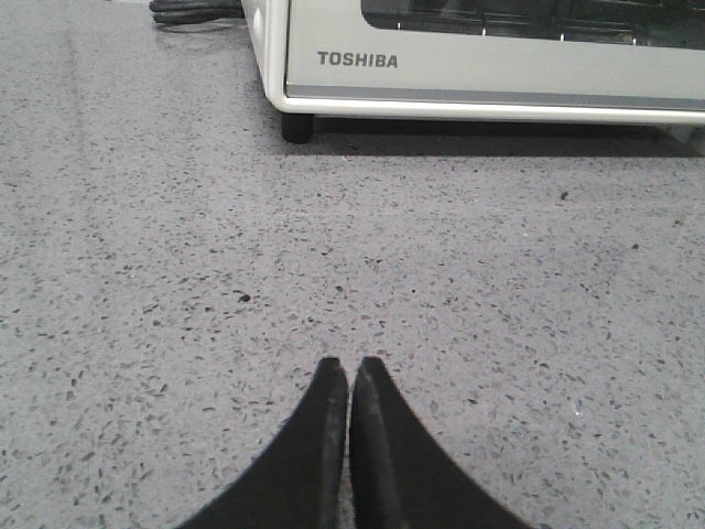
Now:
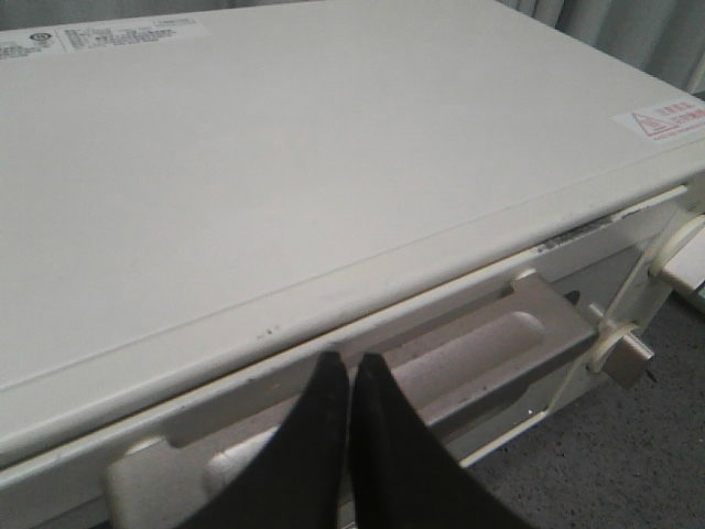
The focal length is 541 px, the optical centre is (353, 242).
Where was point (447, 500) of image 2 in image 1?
on the gripper
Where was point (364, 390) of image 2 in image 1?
on the gripper
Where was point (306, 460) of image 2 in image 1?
on the gripper
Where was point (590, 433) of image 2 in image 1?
out of view
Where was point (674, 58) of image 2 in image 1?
out of view
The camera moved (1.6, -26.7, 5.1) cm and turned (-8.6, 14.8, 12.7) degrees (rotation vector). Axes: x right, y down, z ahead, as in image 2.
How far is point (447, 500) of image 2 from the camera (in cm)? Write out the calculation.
Match in image 1: it moves with the camera, so can't triangulate
Depth ≈ 6.5 cm
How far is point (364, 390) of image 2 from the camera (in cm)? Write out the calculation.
Match in image 1: it moves with the camera, so can't triangulate
Depth ≈ 9.6 cm
